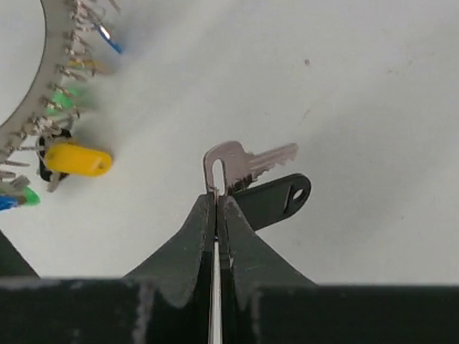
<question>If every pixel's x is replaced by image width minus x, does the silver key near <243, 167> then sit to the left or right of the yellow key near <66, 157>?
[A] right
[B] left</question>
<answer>B</answer>
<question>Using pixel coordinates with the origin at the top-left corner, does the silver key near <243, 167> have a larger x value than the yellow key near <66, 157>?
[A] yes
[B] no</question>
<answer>A</answer>
